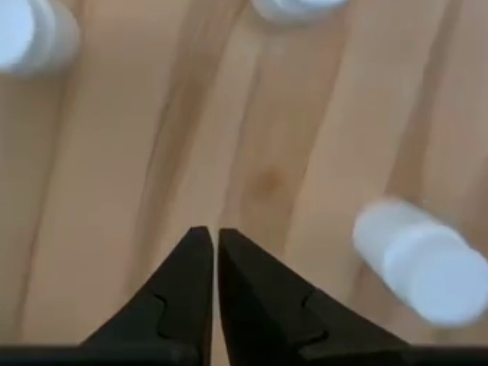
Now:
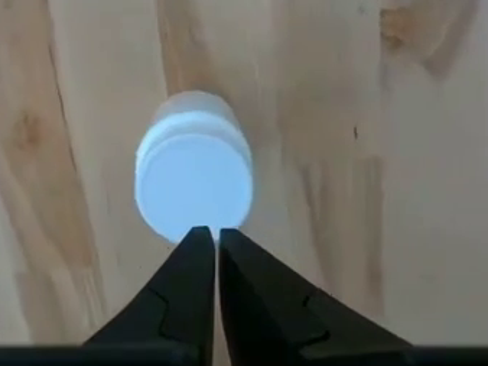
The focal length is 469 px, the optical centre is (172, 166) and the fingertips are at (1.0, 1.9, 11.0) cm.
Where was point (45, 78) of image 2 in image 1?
[301, 149]
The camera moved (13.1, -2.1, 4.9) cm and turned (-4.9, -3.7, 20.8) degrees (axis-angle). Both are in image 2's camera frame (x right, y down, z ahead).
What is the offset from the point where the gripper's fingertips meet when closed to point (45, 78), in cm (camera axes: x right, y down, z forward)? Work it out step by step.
Match in image 1: (301, 149)
Lens distortion: small
Without the rotation = (301, 149) rotated by (4.9, 3.7, -20.8) degrees = (313, 57)
Shift in x = 313 − 45 = 268 px
Pixels from centre = 313 − 172 = 141 px
Depth = (focal length × move right − pixels from centre × move ahead) / shift = (469 × 13.1 − 141 × 4.9) / 268 = (6143.9 − 690.9) / 268 = 5453 / 268 = 20.3 cm
Right of the camera = (x − centre x) × depth / focal length = (45 − 172) × 20.3 / 469 = -5.5 cm
Down from the camera = (y − centre y) × depth / focal length = (78 − 166) × 20.3 / 469 = -3.8 cm
Offset = (right, down, depth) − fingertips = (-5.5, -3.8, 20.3) − (1.0, 1.9, 11.0) = (-6.5, -5.7, 9.3) cm
Is that point where the fingertips would close? no
